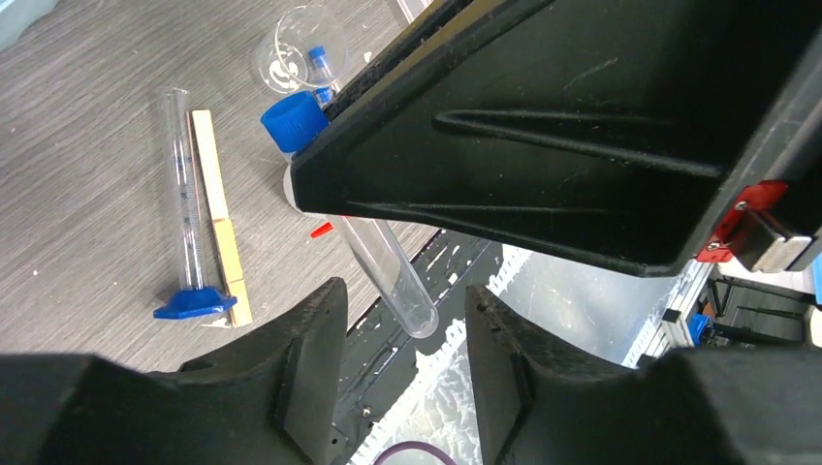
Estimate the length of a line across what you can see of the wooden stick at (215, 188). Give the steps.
Real size ≈ 17.4 cm
Opposite edges: (199, 110), (243, 325)
Size in the image = √((243 − 199)² + (325 − 110)²) = 219 px
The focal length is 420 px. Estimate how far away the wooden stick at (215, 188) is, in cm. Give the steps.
Depth = focal length × real size ÷ size in the image = 420 × 17.4 ÷ 219 = 33.4 cm
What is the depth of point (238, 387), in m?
0.055
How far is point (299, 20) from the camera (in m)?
0.363
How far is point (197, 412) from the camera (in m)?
0.049
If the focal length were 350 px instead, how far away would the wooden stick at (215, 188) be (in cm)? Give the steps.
Depth = focal length × real size ÷ size in the image = 350 × 17.4 ÷ 219 = 27.8 cm
